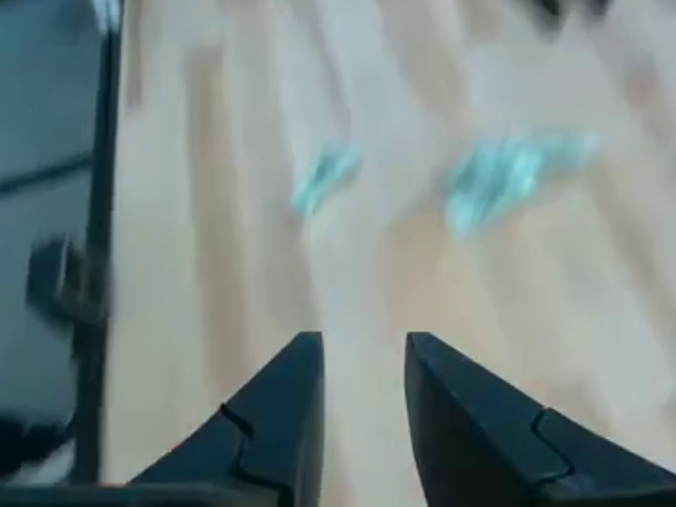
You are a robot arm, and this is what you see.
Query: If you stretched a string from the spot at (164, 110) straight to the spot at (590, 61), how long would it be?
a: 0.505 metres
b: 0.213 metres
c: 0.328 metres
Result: c
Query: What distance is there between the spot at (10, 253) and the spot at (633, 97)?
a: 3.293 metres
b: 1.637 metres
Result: b
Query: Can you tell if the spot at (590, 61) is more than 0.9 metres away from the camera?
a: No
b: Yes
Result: a
